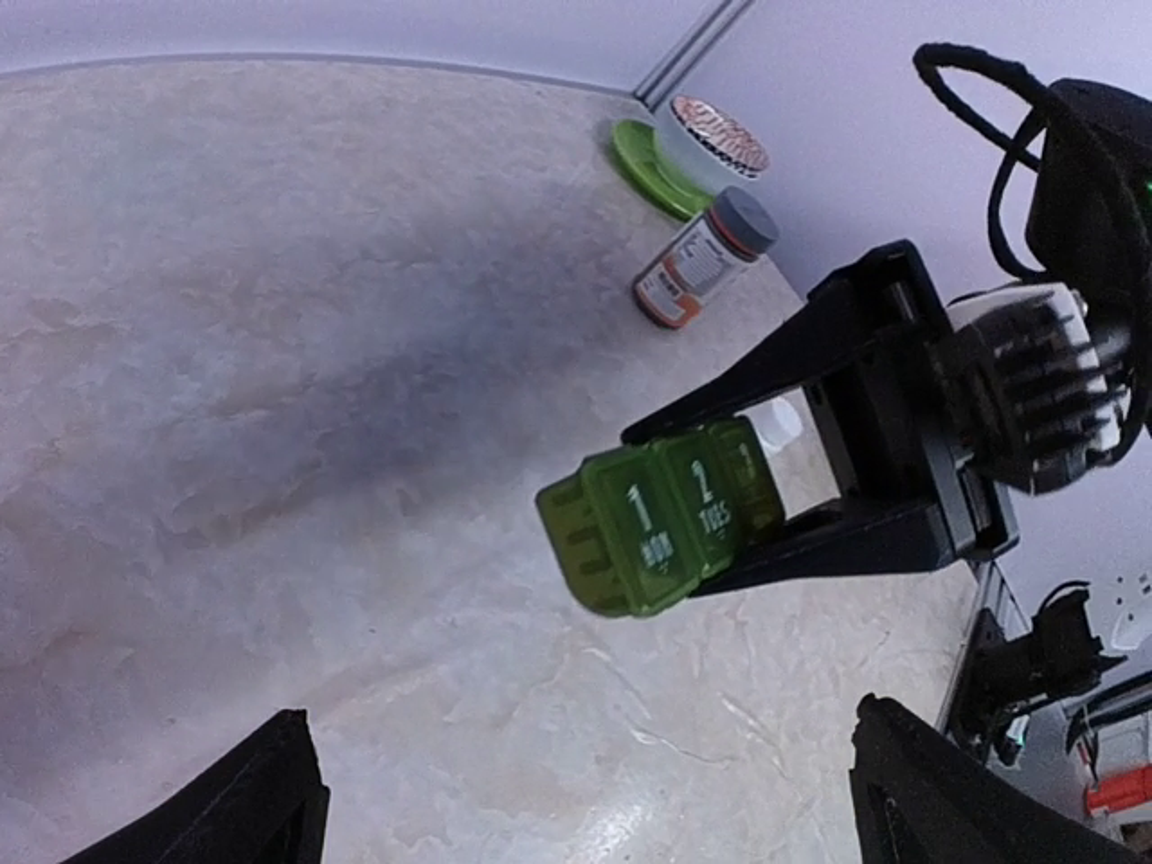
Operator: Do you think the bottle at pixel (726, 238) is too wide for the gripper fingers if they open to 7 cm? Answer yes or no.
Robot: No
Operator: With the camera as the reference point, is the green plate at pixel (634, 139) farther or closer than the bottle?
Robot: farther
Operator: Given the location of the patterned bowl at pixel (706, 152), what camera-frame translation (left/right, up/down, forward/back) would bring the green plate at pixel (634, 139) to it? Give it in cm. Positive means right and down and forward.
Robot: (+6.3, +3.4, -4.7)
